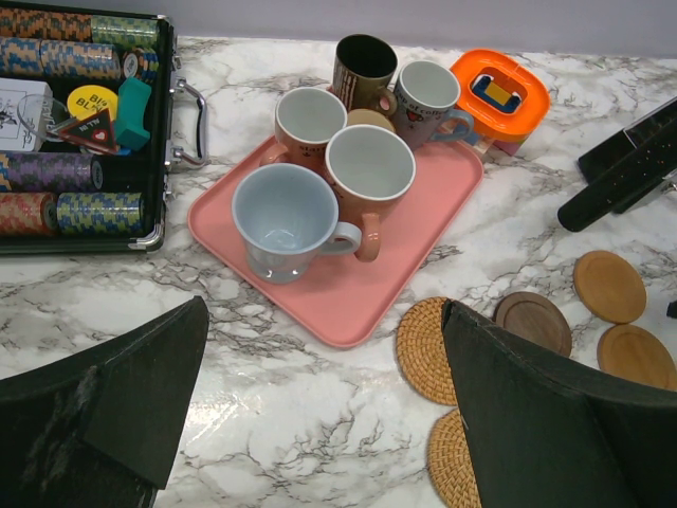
Are my fingertips within 20 centimeters of the pink tray located at (344,295)? (Y/N)
Answer:
N.
Distance between end-effector fingertips and the pale blue cup located at (286,209)?
Answer:
25.0 centimeters.
Distance the end effector must still advance to draw even with the tan coaster located at (421,355)?
Answer:
10.6 centimeters.
How far to the side of the end effector does the tan coaster located at (421,355) lie?
Answer:
Right 8.5 centimeters.
20 centimeters forward along the gripper axis — would that still leave it short of the dark wooden coaster located at (527,314)? (Y/N)
Answer:
N.
The dark wooden coaster located at (527,314) sideways from the fingers: how far?
Answer:
Right 20.6 centimeters.
